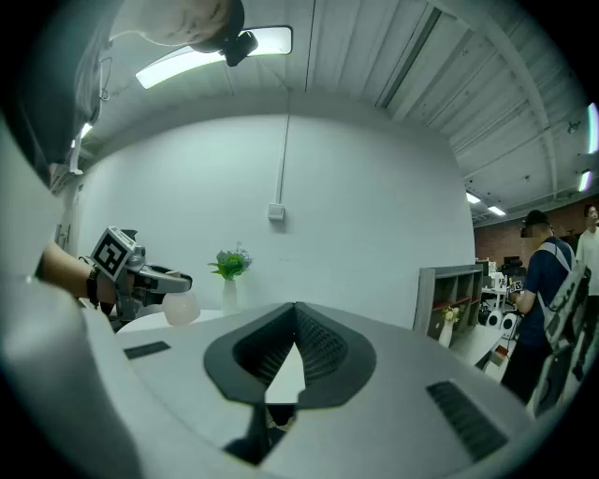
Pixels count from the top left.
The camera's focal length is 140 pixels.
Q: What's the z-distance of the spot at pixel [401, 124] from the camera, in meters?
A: Around 1.00 meters.
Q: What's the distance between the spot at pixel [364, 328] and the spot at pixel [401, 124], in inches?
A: Estimated: 70 inches.
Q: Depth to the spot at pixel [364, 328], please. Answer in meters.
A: I'd estimate 0.07 meters.
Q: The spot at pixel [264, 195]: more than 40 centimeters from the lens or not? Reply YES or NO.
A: YES
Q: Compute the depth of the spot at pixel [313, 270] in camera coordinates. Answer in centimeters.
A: The camera is 79 centimeters from the spot at pixel [313, 270].
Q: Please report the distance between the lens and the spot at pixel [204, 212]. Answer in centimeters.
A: Maybe 80 centimeters.
